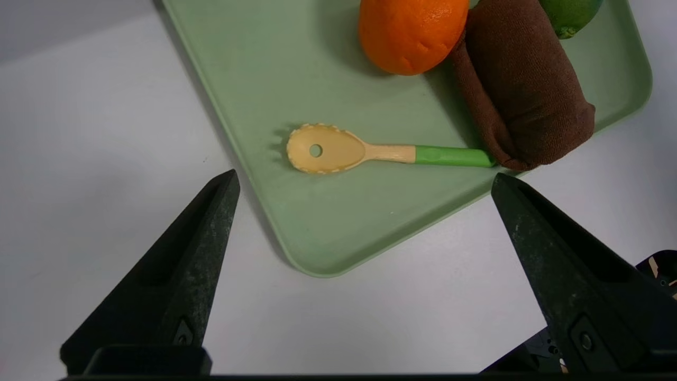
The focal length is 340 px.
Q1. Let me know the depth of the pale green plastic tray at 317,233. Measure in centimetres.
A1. around 26.0 centimetres

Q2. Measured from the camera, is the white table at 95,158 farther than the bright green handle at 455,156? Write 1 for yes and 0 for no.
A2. 0

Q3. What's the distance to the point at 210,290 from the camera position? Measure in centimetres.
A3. around 9.6 centimetres

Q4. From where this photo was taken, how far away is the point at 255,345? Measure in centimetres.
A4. around 25.1 centimetres

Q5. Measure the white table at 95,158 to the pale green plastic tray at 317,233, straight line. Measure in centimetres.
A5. around 16.1 centimetres

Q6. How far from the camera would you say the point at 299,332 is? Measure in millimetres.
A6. around 258 millimetres

